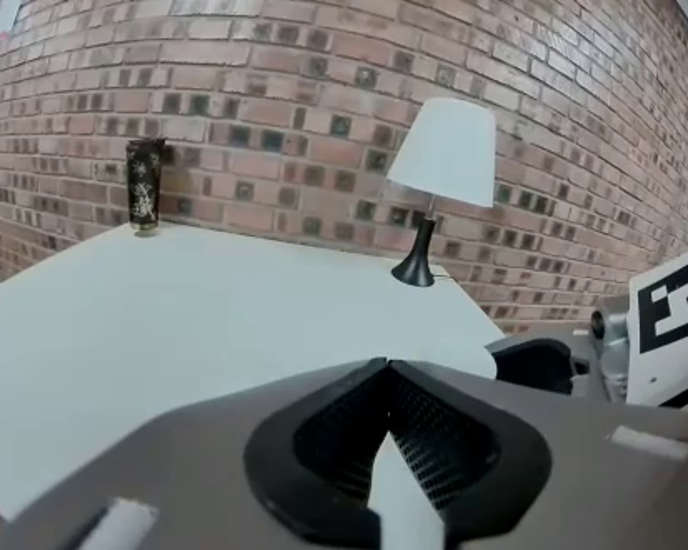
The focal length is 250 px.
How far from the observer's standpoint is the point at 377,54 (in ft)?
1.408

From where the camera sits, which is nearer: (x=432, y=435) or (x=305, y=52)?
(x=432, y=435)

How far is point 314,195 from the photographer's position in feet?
1.861

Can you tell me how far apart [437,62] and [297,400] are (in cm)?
67.3

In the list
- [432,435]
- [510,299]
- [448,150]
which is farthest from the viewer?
[510,299]

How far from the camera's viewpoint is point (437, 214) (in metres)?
0.590

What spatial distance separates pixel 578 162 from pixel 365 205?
2.261 feet

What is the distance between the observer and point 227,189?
1.824 feet

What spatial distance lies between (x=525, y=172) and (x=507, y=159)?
75 millimetres

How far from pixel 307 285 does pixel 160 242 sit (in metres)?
0.330

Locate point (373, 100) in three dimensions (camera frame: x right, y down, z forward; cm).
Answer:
(5.7, -38.6, 47.6)

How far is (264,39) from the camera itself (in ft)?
1.354

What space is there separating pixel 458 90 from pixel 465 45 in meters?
0.123

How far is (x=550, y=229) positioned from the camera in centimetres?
61.1

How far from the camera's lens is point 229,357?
0.270 meters

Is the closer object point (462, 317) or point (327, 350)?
point (327, 350)

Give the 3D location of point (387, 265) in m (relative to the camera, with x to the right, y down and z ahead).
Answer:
(0.101, -0.021, 0.585)

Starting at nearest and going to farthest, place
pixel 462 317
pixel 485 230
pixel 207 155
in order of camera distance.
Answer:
pixel 462 317 → pixel 207 155 → pixel 485 230

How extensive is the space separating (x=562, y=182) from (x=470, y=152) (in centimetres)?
49.2

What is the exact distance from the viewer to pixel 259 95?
1.538ft

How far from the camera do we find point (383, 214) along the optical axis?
0.588 meters

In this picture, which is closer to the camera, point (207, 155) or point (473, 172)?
point (473, 172)

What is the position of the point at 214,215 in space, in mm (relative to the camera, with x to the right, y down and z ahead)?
(-320, -136, 582)
